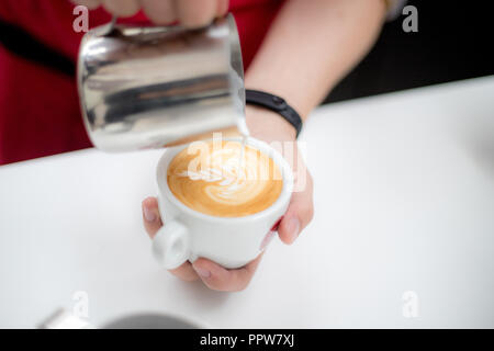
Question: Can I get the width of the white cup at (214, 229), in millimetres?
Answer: 92mm

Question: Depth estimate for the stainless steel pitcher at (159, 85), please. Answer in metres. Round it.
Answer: 0.36m

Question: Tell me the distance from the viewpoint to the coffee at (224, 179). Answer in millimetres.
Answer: 449mm

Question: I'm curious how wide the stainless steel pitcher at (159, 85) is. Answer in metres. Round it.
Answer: 0.09m

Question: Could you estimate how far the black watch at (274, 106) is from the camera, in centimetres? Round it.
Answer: 55cm

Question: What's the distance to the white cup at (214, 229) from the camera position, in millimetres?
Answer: 401mm

